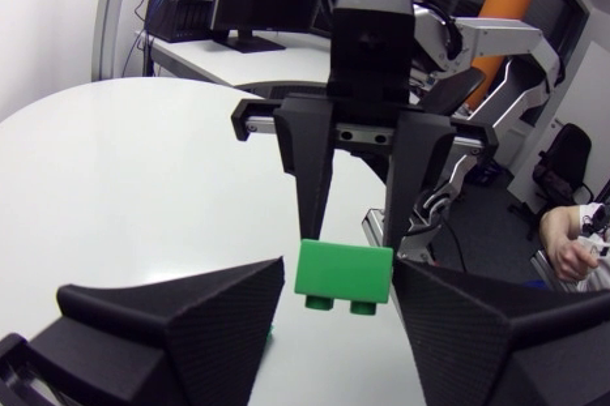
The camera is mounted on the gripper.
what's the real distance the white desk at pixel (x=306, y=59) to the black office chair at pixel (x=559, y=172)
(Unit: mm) 2345 millimeters
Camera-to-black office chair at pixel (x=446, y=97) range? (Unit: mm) 1029 millimeters
